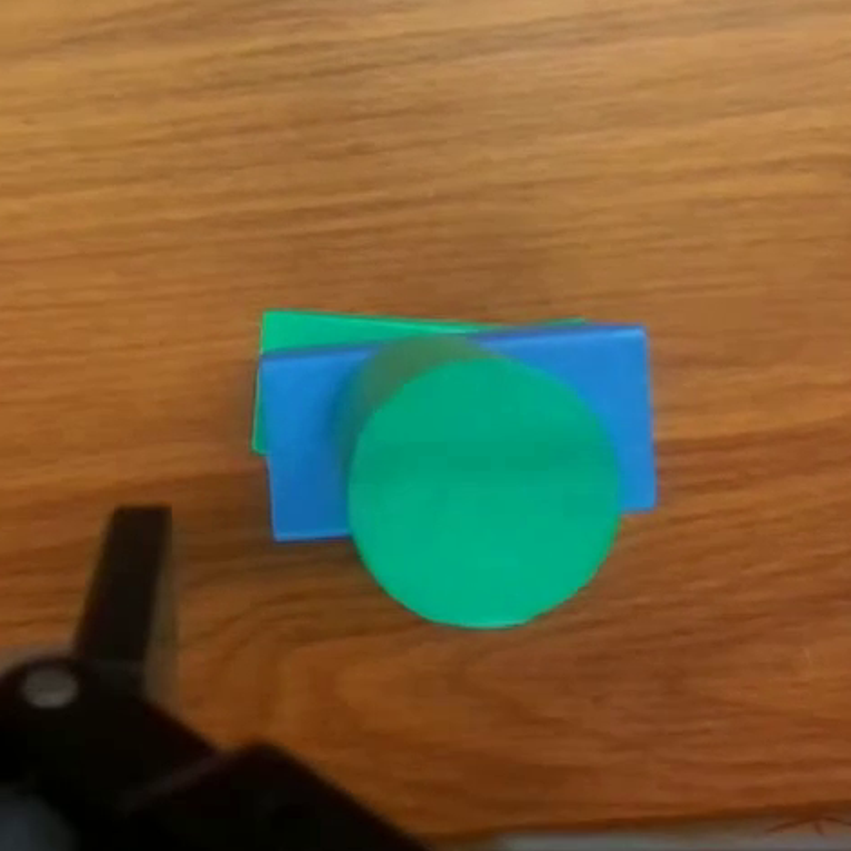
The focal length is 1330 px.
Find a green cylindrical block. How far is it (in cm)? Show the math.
Location: (473, 437)
Opposite edges: (478, 344), (478, 627)
Span in pixels = 627 − 344 = 283 px
Physical span ≈ 3.1 cm
Depth = focal length × physical span ÷ span in pixels = 1330 × 3.1 ÷ 283 = 14.6 cm
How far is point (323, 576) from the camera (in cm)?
32.0
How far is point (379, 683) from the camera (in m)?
0.32
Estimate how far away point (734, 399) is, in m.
0.32
